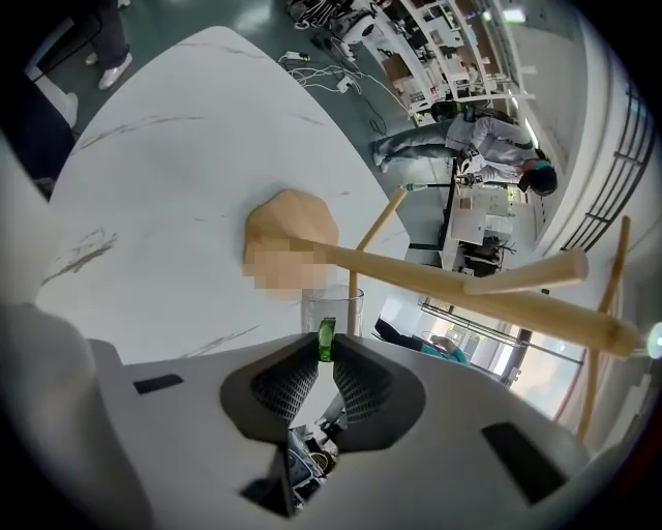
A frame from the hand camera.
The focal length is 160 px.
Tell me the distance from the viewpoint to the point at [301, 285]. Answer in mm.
250 millimetres
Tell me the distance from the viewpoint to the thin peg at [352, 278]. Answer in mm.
147 millimetres
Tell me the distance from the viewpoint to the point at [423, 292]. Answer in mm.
97 millimetres
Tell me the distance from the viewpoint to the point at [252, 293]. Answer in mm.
212 millimetres
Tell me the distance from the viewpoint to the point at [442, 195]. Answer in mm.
2868 millimetres
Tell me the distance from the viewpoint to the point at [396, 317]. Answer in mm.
2535 millimetres
